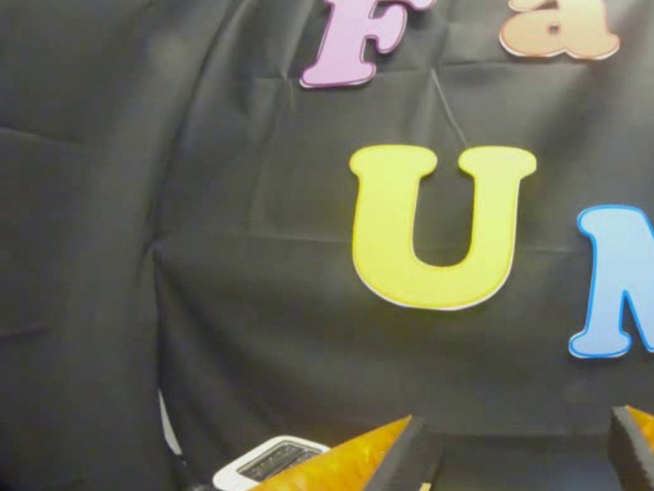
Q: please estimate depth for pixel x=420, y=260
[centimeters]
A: 72.5 centimeters.
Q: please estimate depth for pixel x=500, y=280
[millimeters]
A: 650 millimeters.
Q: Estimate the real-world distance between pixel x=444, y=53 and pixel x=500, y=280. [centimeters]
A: 55.2 centimeters.
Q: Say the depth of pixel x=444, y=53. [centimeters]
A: 75.3 centimeters.
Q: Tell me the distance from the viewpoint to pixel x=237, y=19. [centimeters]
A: 100.5 centimeters.
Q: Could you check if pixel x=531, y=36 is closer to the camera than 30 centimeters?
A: No.
